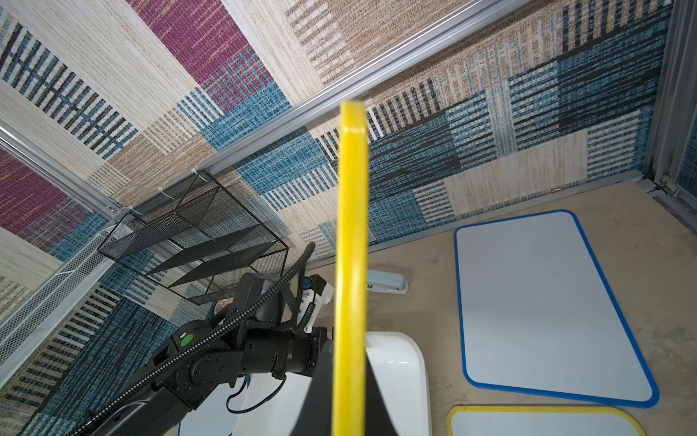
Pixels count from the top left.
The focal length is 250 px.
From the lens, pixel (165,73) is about 46.1 cm away.
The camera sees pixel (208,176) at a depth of 56.3 cm.
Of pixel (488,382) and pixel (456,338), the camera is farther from pixel (456,338).
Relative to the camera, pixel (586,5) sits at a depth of 35.2 cm.
